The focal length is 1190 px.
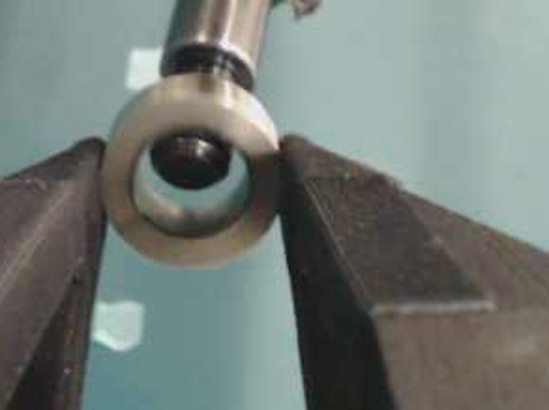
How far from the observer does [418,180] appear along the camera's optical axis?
1.011 feet

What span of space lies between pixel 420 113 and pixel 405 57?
2.0 centimetres

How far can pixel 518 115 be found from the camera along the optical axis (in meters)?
0.33

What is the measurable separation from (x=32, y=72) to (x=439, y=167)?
0.352 feet

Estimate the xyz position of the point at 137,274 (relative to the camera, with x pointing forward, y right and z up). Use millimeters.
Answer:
(270, -31, -16)

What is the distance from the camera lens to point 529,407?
3.01 inches

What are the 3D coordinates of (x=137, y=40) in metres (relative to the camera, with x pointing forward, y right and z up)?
(0.308, -0.036, 0.043)

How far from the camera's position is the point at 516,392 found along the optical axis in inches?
3.05

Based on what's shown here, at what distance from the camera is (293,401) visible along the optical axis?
0.26m

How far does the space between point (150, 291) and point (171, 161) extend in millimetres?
118

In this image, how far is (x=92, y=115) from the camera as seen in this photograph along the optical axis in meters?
0.29

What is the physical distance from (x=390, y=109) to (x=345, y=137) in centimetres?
1.8

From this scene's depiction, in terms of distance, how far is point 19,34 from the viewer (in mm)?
298

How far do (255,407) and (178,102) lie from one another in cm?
12.1

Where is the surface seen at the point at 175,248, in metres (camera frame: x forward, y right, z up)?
(0.157, -0.013, -0.006)

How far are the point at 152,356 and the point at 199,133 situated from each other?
11.4 cm

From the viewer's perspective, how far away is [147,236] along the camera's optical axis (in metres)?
0.16

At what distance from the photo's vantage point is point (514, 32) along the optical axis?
35.0 cm
